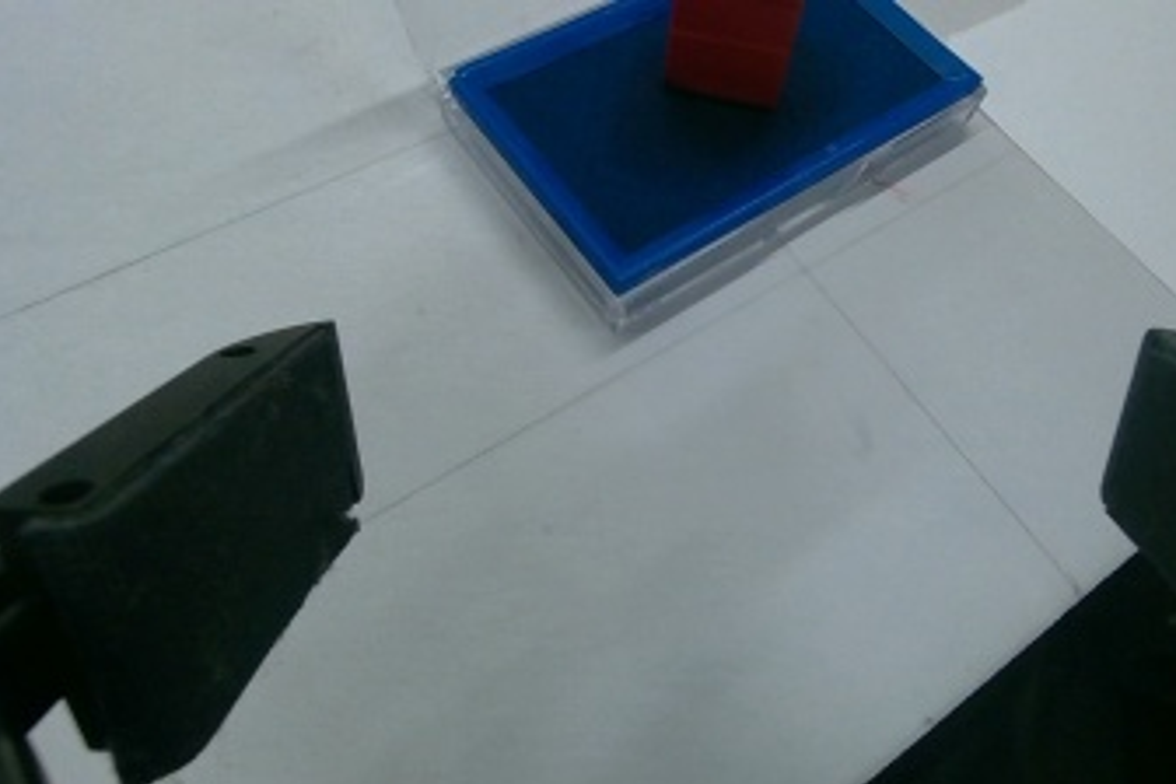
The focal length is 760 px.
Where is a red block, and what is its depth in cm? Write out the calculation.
Pixel: (736, 47)
Edges: (666, 54), (789, 54)
Apparent size = 789 − 666 = 123 px
True size ≈ 3.3 cm
Depth = focal length × true size ÷ apparent size = 760 × 3.3 ÷ 123 = 20.4 cm
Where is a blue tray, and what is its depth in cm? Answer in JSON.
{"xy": [708, 148], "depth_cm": 20.6}
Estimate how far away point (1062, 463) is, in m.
0.19
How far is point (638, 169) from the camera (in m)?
0.20
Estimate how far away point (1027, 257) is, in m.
0.22
